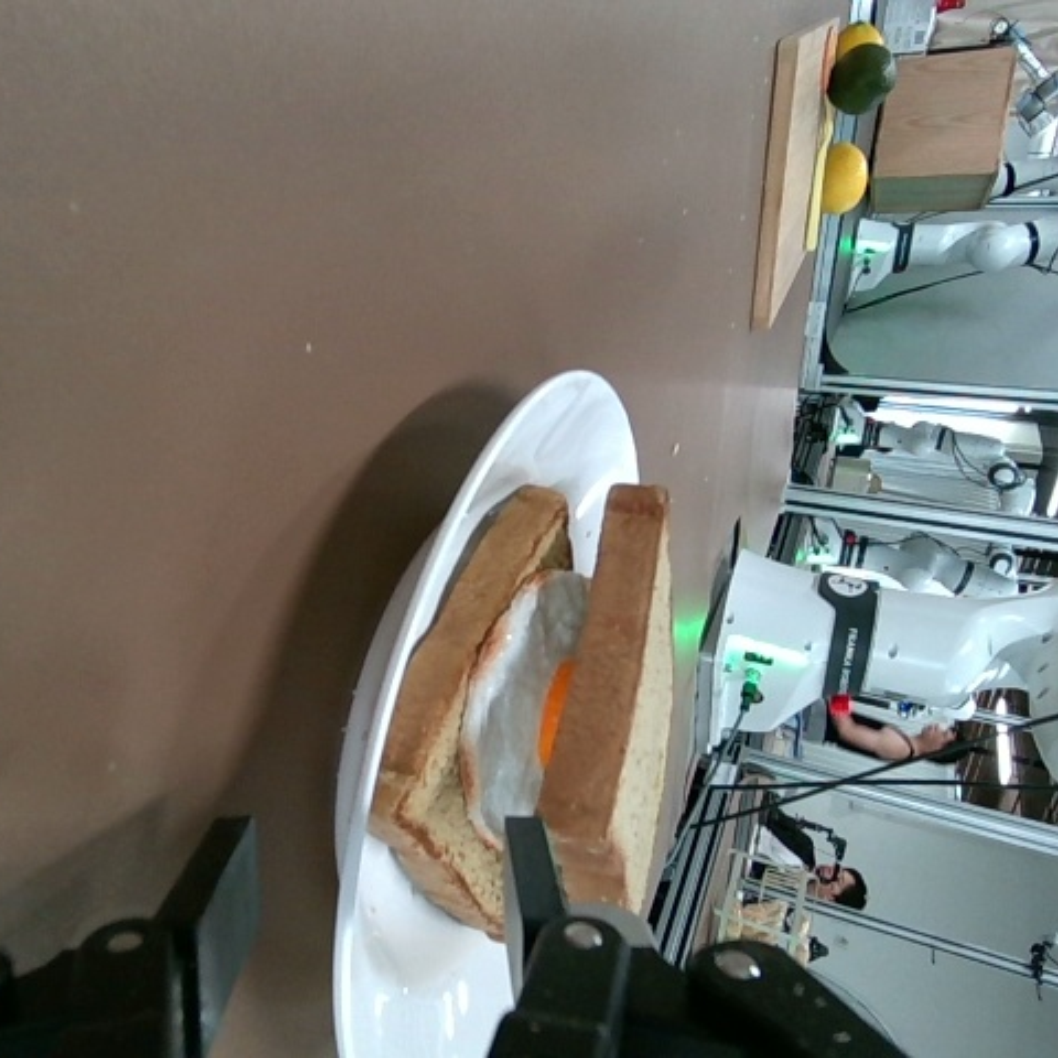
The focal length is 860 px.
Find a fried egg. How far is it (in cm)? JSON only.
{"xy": [516, 693], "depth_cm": 25.0}
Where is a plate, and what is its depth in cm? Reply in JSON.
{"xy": [422, 986], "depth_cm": 25.7}
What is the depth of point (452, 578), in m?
0.262
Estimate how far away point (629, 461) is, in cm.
31.2
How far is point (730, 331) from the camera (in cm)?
69.6
